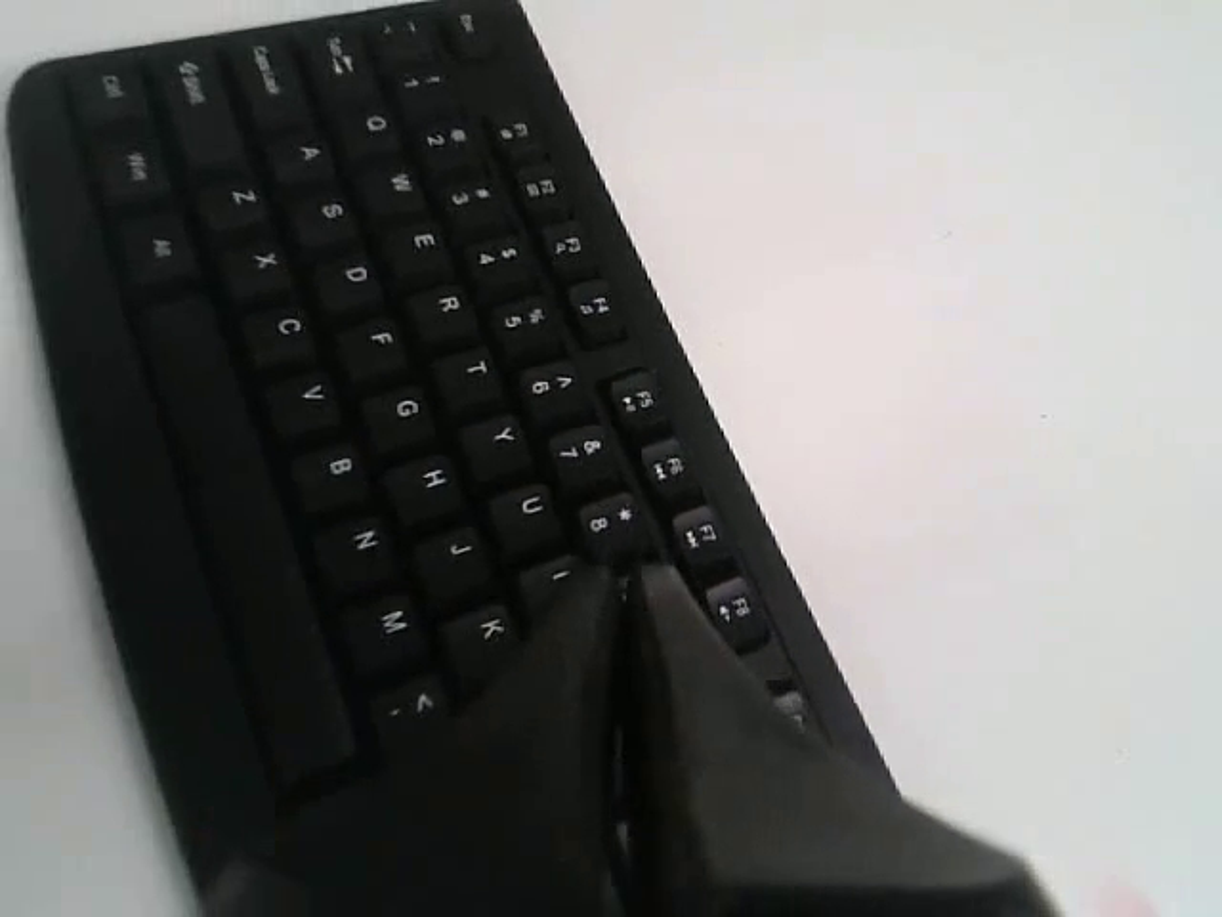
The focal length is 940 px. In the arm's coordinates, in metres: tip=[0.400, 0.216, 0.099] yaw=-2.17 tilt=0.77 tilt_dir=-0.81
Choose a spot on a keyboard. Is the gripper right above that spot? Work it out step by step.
Keyboard: pixel (375, 383)
Where the gripper would land: (511, 741)
Error right in the picture: about -0.039 m
Error up in the picture: about 0.078 m
Picture right, in the arm's axes = (cos(yaw), sin(yaw)) = (cos(-2.17), sin(-2.17)) = (-0.564, -0.826)
Picture up, in the arm's axes = (-sin(yaw), cos(yaw)) = (0.826, -0.564)
Move = error right * picture right + error up * picture up = -0.039 * (-0.564, -0.826) + 0.078 * (0.826, -0.564) = (0.086, -0.012) m
Goal = tip + move = (0.400, 0.216) + (0.086, -0.012) = (0.486, 0.204) m
Length of the move = sqrt(0.086^2 + (-0.012)^2) = 0.087 m
Lined up (within 0.02 m)? 0.087 >= 0.02, so no
